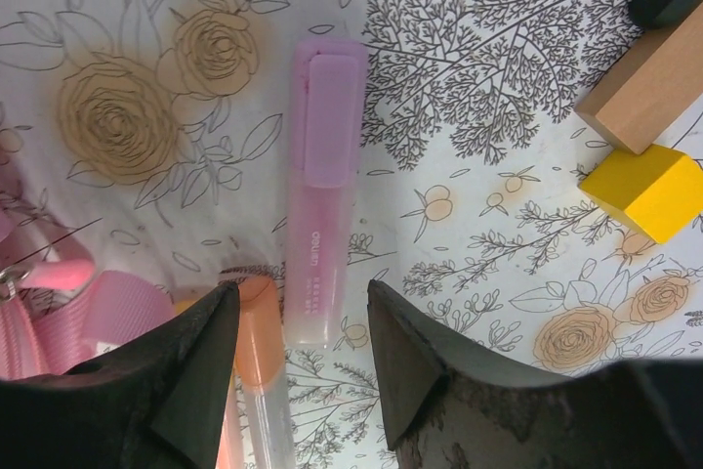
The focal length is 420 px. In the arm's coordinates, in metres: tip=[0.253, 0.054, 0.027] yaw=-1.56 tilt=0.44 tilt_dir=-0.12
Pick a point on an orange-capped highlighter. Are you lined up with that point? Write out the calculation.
Orange-capped highlighter: pixel (259, 354)
Going straight down, the gripper lands at: (300, 274)
Gap right in the image ~ -0.017 m
Gap up in the image ~ -0.034 m
Image right, in the arm's axes = (cos(yaw), sin(yaw)) = (cos(-1.56), sin(-1.56)) = (0.011, -1.000)
Image up, in the arm's axes = (-sin(yaw), cos(yaw)) = (1.000, 0.011)
Move = gap right * image right + gap up * image up = -0.017 * (0.011, -1.000) + (-0.034) * (1.000, 0.011) = (-0.034, 0.017) m
New position = tip + move = (0.253, 0.054) + (-0.034, 0.017) = (0.219, 0.071) m
Distance to move = sqrt((-0.034)**2 + 0.017**2) = 0.038 m
Lined up (within 0.02 m)? 0.038 >= 0.02, so no
